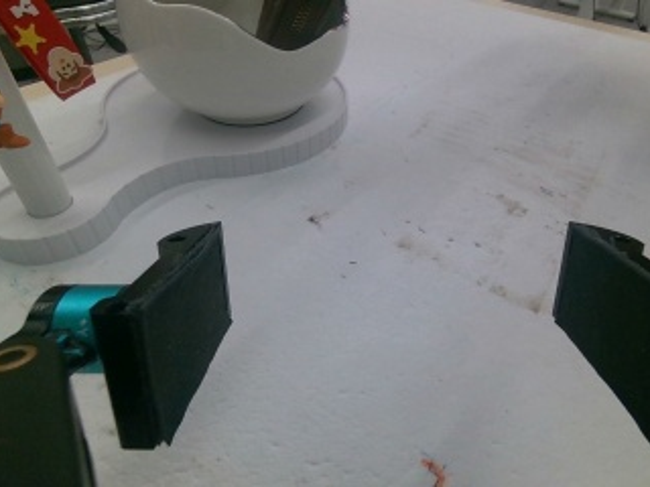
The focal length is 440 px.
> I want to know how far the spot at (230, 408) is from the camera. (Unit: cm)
The spot at (230, 408) sits about 16.3 cm away.
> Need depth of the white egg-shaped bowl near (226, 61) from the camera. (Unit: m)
Estimated at 0.233 m.
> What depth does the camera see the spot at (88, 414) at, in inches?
Somewhere near 6.3 in.
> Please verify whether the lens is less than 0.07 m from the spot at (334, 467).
Nope.
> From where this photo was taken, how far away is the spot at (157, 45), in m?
Close to 0.235 m.
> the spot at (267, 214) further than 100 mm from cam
Yep.
